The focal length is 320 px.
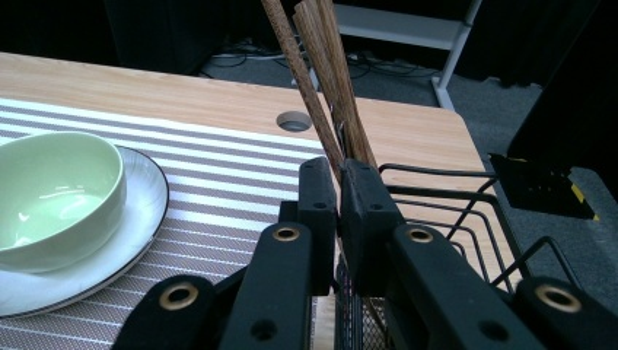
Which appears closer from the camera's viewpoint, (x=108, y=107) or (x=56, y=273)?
(x=56, y=273)

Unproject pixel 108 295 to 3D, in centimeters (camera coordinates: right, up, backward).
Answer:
(-15.8, -9.5, -25.0)

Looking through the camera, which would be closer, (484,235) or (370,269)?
(370,269)

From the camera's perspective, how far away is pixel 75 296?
21.5 centimetres

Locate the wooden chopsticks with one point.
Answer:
[321,80]

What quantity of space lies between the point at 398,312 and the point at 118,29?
5.266ft

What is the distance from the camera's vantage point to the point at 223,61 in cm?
185.7

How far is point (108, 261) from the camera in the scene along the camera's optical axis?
0.860 ft

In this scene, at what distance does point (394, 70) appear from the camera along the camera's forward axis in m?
1.966

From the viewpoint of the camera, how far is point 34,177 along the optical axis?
274 mm

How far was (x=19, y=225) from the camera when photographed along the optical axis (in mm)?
266

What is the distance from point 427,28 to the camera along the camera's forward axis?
163.8 cm

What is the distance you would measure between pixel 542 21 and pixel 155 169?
217.7 centimetres

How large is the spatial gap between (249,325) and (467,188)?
380mm

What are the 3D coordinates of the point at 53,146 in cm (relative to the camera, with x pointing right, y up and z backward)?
(-22.2, 2.6, -27.3)

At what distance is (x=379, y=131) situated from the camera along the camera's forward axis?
0.438 m

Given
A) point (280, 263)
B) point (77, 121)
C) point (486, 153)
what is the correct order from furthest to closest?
point (486, 153), point (77, 121), point (280, 263)

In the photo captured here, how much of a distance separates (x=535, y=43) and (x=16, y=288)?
2335 mm
